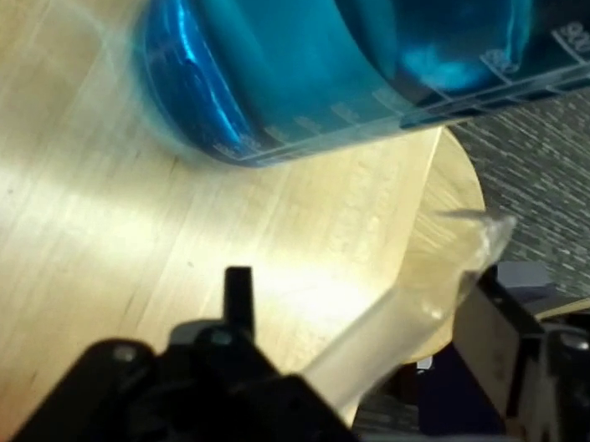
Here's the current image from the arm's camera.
Question: ok so point (128, 333) and point (541, 425), which one is further away from the camera in this shot
Answer: point (128, 333)

Question: Point (187, 233) — depth, in cm? Digits only.
Answer: 24.8

Question: What depth does the camera see point (146, 368) at, in cm? Digits only.
Answer: 11.0

Question: Give me the range from the camera to point (250, 205). (Unit: cm) Digits only.
Answer: 26.9

